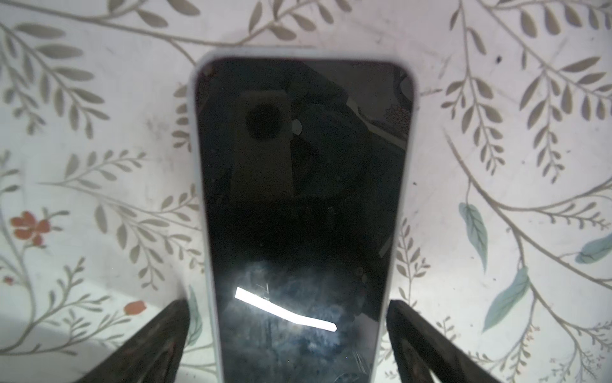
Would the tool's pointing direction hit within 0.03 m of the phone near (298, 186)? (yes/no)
No.
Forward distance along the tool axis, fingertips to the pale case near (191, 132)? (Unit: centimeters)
1.2 cm.
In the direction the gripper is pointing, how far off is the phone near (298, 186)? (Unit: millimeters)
11 mm.
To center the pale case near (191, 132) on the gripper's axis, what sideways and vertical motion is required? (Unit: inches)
1.4 in to the left, 2.8 in up.
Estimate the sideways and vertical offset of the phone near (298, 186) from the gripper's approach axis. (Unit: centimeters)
0.3 cm to the right, 5.2 cm up.
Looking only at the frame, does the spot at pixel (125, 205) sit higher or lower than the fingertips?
Higher.
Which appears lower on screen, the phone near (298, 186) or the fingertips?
The fingertips.
